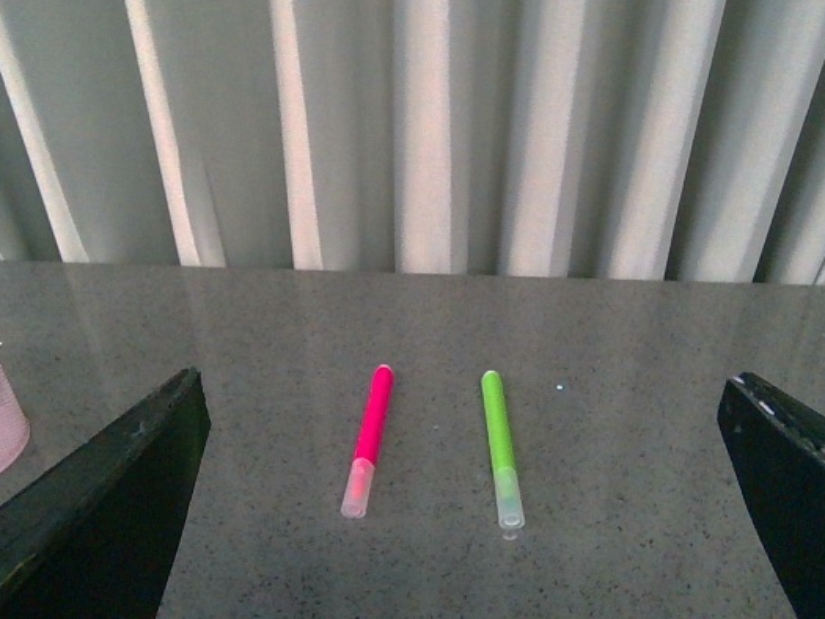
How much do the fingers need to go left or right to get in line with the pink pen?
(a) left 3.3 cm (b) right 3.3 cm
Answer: (a)
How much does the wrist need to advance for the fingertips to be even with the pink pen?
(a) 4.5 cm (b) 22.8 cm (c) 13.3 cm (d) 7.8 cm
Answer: (b)
